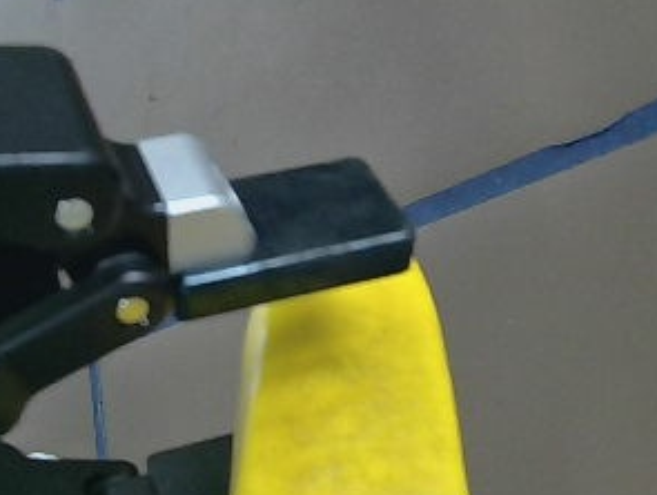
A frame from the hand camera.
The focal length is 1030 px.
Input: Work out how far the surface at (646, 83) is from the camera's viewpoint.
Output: 12.5 in
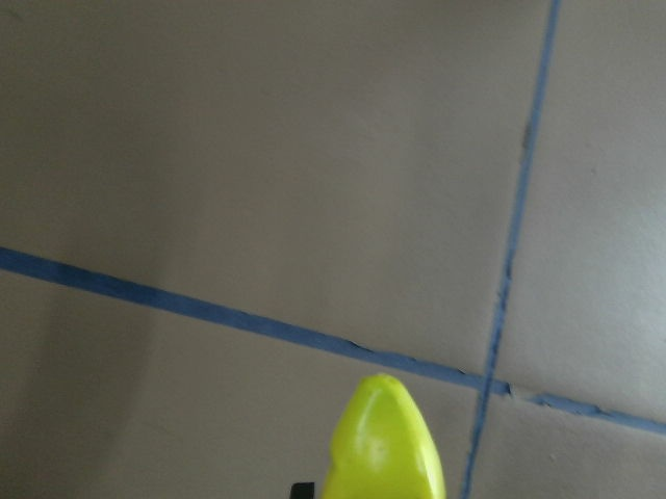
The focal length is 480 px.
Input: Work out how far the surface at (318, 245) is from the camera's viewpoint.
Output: 11.3 in
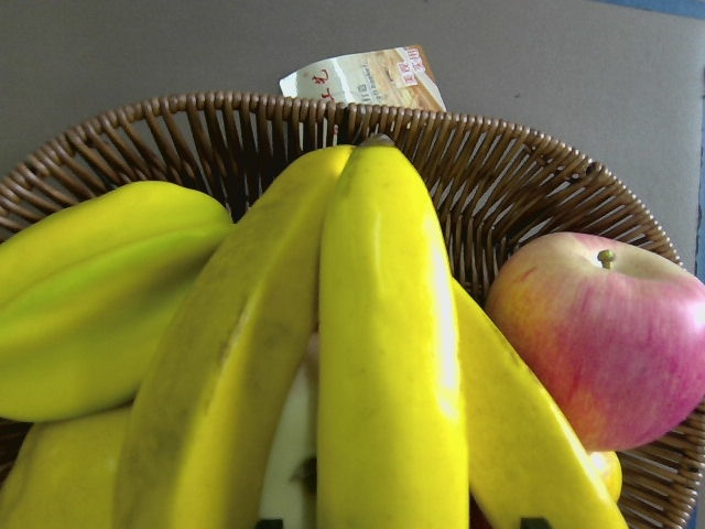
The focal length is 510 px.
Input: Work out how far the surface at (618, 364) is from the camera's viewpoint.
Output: 6.5 in
